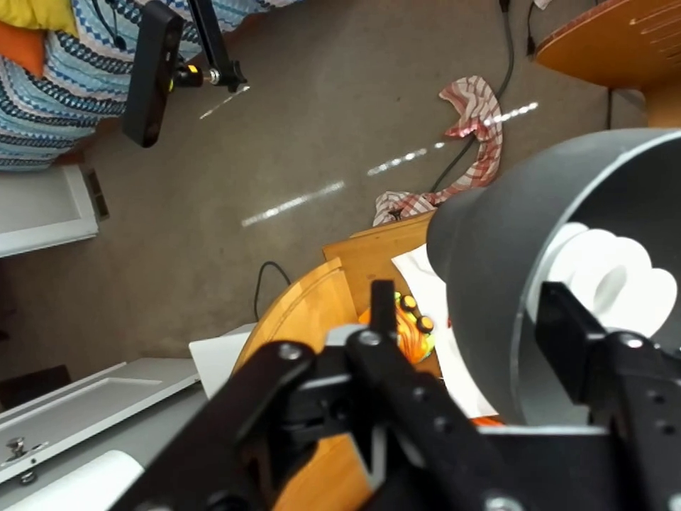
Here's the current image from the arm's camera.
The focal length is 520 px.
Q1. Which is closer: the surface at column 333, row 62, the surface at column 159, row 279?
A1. The surface at column 333, row 62

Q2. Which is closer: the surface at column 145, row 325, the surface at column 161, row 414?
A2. The surface at column 161, row 414

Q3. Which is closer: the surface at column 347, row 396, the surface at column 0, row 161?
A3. The surface at column 347, row 396

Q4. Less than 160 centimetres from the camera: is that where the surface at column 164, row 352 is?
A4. No

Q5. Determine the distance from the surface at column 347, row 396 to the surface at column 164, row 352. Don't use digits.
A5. Three hundred nine centimetres

